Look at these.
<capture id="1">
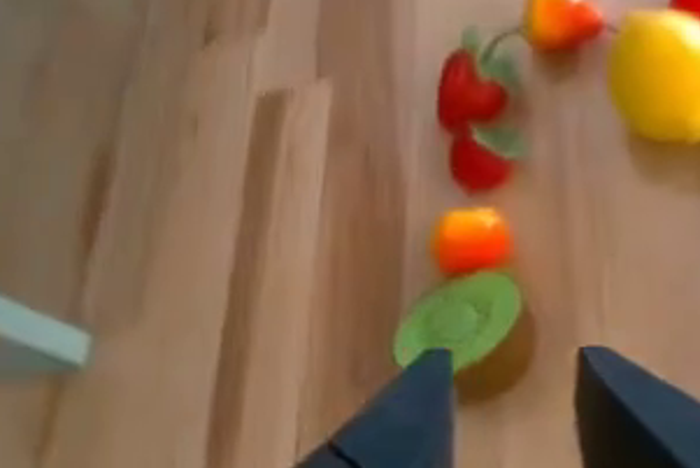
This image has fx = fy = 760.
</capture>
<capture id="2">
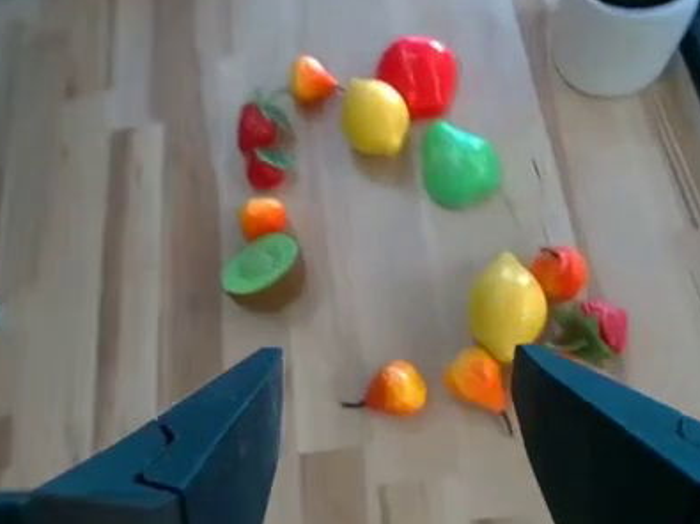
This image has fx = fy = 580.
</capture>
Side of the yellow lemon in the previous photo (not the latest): right.
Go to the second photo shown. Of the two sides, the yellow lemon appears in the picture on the right.
